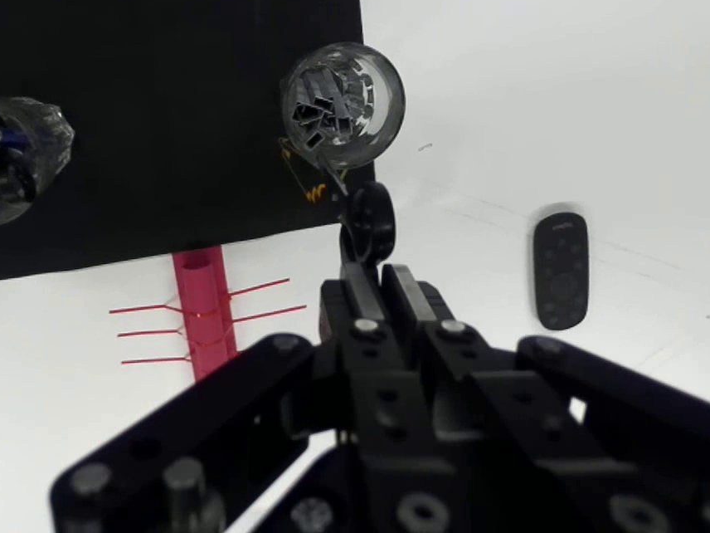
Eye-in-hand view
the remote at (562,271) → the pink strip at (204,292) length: 33 cm
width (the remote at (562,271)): 5 cm
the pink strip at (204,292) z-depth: 52 cm
